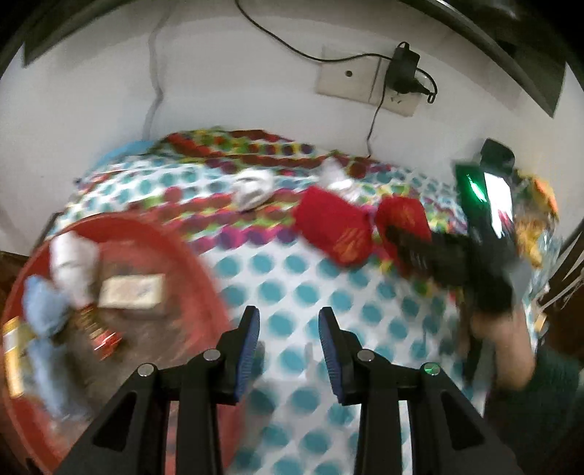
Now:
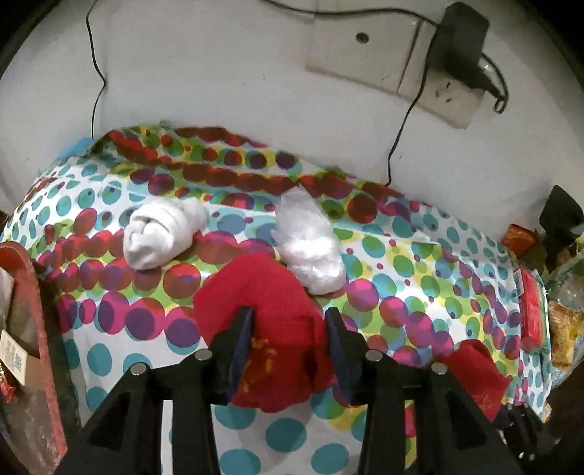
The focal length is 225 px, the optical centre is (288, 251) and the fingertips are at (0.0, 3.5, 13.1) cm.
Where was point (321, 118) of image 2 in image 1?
[325, 121]
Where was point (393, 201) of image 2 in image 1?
[374, 165]
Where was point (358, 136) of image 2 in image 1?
[348, 129]
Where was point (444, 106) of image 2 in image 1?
[397, 105]
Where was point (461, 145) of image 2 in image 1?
[410, 126]
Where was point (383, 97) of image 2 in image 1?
[361, 105]
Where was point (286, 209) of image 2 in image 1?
[326, 167]
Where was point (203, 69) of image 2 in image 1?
[249, 91]
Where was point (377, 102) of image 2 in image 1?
[358, 109]
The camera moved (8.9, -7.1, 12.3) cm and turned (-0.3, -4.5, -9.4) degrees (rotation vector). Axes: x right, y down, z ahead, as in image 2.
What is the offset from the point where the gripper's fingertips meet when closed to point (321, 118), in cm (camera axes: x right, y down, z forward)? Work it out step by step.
Same point in image 1: (325, 121)
Lens distortion: too large to triangulate
Estimated depth ≈ 18.9 cm
Right of the camera ≈ 3.2 cm
Down from the camera ≈ -12.9 cm
Offset = (right, down, depth) − fingertips = (3.2, -12.9, 18.9) − (0.0, 3.5, 13.1) = (3.2, -16.4, 5.8) cm
Between the fingers? no
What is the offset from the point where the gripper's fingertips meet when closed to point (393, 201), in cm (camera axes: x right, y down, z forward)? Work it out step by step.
Same point in image 1: (374, 165)
Lens distortion: too large to triangulate
Estimated depth ≈ 22.7 cm
Right of the camera ≈ 11.8 cm
Down from the camera ≈ -5.6 cm
Offset = (right, down, depth) − fingertips = (11.8, -5.6, 22.7) − (0.0, 3.5, 13.1) = (11.8, -9.1, 9.6) cm
Between the fingers? no
